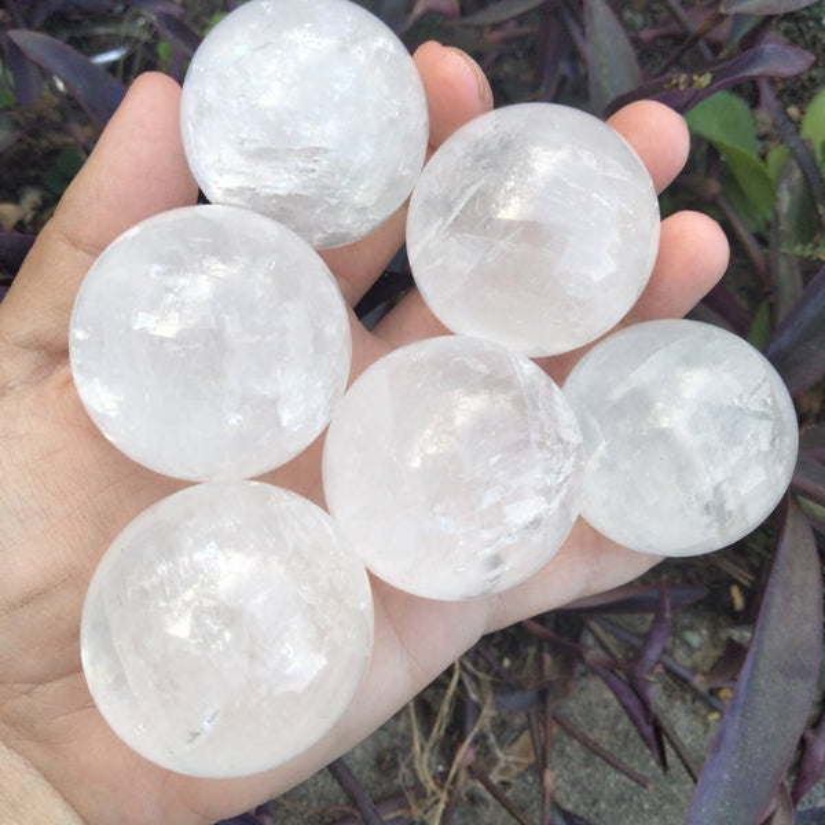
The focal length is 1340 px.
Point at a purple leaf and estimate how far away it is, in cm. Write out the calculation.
Location: (721, 76)
Edges: (608, 106), (809, 54)
Apparent size = sqrt((809 - 608)**2 + (106 - 54)**2) = 208 px
True size ~ 4.7 cm
Distance from the camera = focal length * true size / apparent size = 1340 * 4.7 / 208 = 30.3 cm
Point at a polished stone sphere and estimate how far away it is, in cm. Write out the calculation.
Location: (226, 630)
Edges: (135, 748), (319, 509)
Apparent size = sqrt((319 - 135)**2 + (748 - 509)**2) = 302 px
True size ~ 5.6 cm
Distance from the camera = focal length * true size / apparent size = 1340 * 5.6 / 302 = 24.8 cm
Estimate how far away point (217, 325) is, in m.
0.25
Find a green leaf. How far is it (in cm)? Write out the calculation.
Location: (737, 153)
Edges: (711, 95), (763, 224)
Apparent size = sqrt((763 - 711)**2 + (224 - 95)**2) = 139 px
True size ~ 3.4 cm
Distance from the camera = focal length * true size / apparent size = 1340 * 3.4 / 139 = 32.8 cm
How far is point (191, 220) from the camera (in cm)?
26.0
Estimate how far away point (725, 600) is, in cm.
34.6
